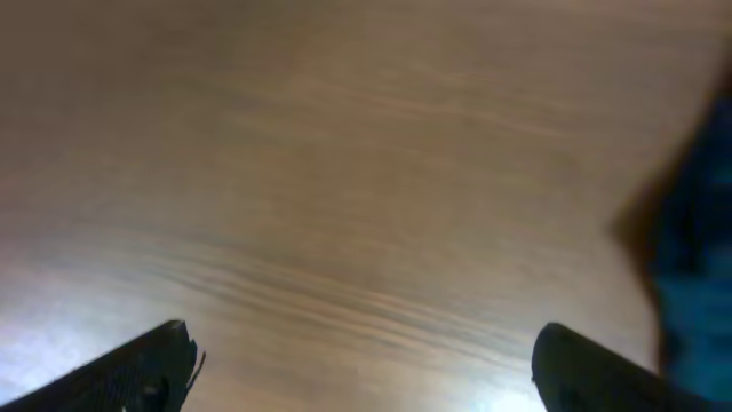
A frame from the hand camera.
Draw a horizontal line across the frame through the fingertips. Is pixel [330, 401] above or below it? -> below
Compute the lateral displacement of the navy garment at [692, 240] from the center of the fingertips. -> right 21.1 centimeters
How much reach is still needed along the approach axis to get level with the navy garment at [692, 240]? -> 13.5 centimeters
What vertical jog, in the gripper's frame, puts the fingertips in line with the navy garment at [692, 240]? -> down 4.8 centimeters
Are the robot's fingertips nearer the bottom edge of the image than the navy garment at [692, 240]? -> yes
